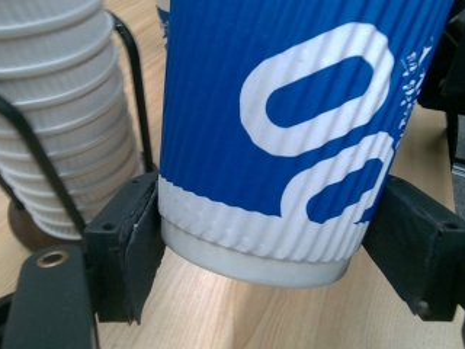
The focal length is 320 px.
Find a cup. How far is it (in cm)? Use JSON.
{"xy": [295, 74], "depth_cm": 5.6}
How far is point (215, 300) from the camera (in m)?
0.198
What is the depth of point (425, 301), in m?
0.071
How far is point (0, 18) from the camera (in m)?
0.107
